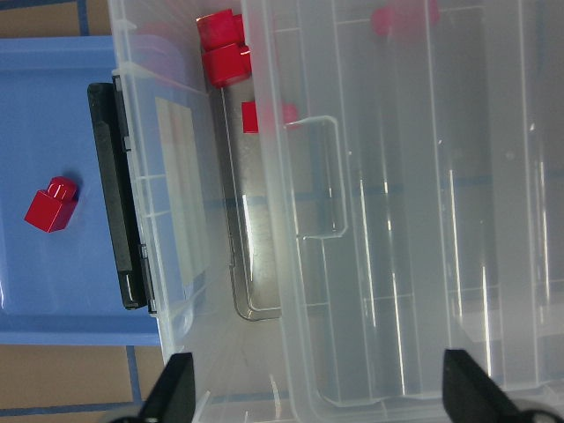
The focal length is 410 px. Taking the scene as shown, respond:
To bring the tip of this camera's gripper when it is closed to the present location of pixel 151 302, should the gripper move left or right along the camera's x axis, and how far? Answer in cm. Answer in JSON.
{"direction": "left", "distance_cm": 11.5}

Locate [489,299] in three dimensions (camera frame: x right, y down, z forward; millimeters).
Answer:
(235, 99, 467)

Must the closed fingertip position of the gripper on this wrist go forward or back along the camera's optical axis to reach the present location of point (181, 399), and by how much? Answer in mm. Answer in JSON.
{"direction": "back", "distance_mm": 30}

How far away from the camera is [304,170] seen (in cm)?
45.5

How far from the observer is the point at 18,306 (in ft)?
1.594

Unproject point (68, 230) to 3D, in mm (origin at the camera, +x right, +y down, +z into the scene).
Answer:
(-250, 20, 473)

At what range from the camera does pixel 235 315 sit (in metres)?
0.478

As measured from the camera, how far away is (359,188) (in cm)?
45.7

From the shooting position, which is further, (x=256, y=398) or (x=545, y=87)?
(x=256, y=398)

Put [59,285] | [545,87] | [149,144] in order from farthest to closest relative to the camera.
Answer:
1. [59,285]
2. [545,87]
3. [149,144]

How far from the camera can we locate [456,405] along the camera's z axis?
5.29 inches

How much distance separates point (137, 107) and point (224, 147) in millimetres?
171

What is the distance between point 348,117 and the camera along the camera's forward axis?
447mm

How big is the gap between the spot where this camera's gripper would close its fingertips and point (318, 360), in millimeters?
346

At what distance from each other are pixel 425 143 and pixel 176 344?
326 millimetres

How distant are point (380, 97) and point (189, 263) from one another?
267 mm

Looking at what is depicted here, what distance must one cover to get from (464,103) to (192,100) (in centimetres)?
28.8

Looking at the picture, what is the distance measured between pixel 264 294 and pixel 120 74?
28.4 centimetres

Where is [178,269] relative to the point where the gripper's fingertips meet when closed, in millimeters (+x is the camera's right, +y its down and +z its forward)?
(-96, -13, 163)

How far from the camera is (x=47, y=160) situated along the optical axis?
1.522 ft

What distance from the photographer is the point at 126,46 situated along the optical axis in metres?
0.283

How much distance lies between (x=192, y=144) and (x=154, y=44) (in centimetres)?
9.2

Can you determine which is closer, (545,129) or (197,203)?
(197,203)

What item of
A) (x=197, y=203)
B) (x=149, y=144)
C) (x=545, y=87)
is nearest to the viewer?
(x=149, y=144)

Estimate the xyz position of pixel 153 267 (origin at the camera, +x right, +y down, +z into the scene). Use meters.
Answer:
(-0.096, 0.040, 0.301)

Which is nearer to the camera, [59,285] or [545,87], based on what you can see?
[545,87]

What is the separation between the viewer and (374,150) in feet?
1.479
